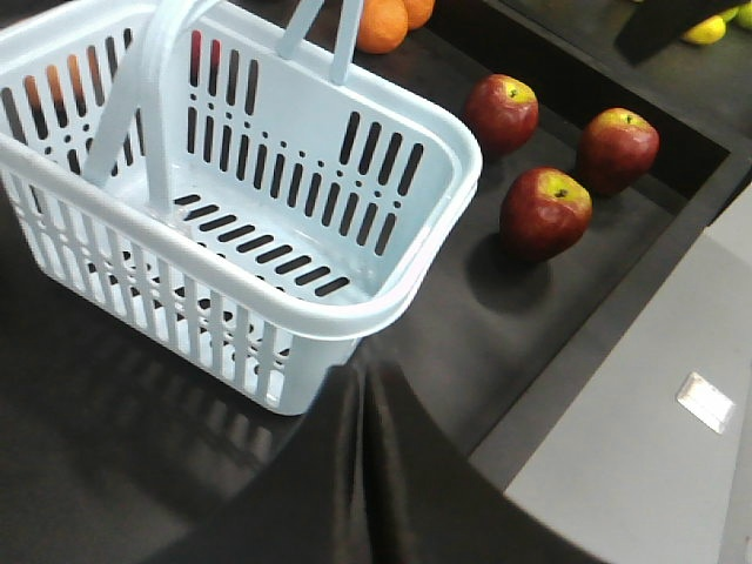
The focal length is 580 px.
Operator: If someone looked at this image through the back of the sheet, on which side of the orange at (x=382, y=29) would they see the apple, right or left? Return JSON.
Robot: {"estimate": "left"}
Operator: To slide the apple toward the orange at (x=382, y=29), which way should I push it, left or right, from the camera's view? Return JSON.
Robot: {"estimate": "left"}
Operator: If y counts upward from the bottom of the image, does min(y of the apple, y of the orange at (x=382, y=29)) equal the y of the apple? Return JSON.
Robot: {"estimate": "yes"}
